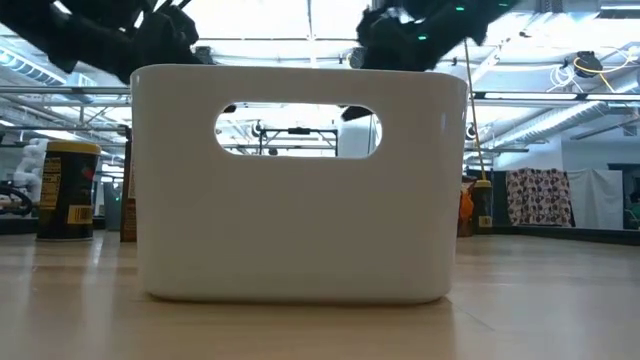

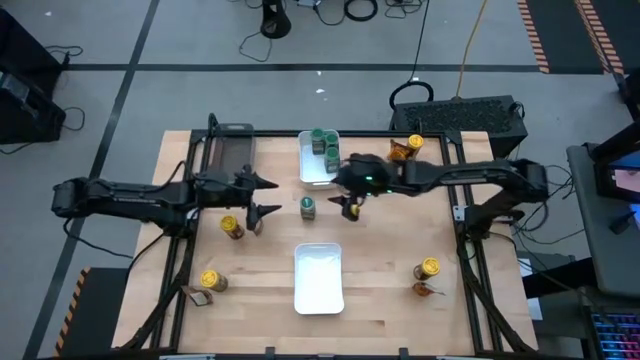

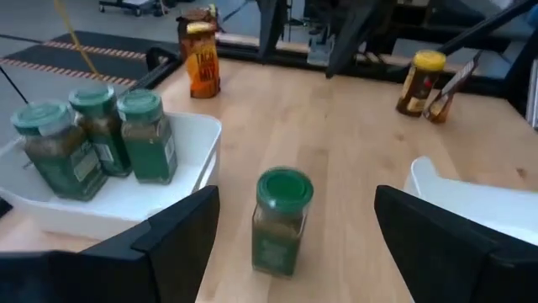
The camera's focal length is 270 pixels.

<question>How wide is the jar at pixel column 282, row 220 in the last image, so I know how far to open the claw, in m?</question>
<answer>Just about 0.040 metres.</answer>
